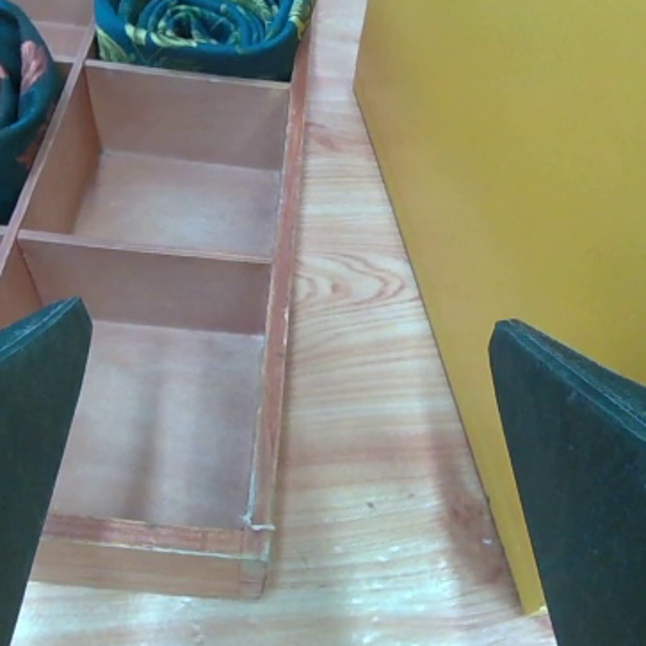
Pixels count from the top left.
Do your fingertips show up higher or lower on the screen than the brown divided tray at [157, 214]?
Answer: lower
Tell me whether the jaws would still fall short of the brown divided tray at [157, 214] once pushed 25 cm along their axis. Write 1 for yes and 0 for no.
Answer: 0
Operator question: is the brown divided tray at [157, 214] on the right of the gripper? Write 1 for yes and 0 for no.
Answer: 0
